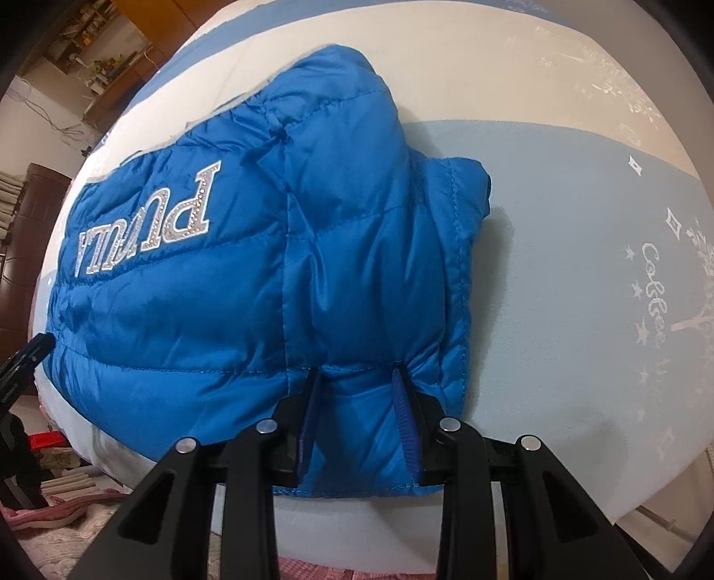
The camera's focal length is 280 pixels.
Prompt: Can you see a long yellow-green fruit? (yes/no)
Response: no

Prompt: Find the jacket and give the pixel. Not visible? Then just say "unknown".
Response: x=223, y=312

